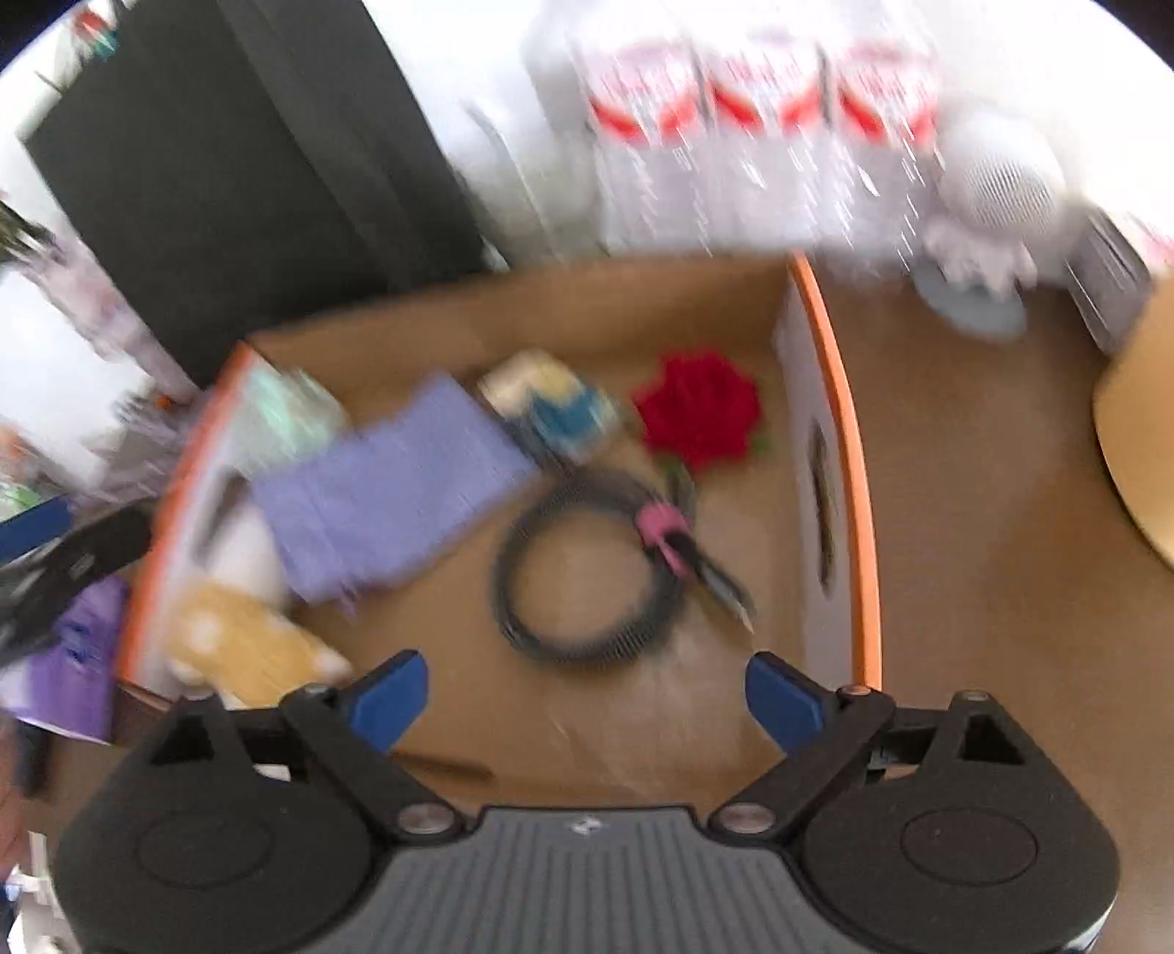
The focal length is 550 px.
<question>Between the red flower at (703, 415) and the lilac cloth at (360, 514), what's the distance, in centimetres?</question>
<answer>about 18 centimetres</answer>
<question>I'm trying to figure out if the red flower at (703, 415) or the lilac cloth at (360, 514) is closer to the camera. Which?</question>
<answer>the red flower</answer>
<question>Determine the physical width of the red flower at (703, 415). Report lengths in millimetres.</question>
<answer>about 53 millimetres</answer>
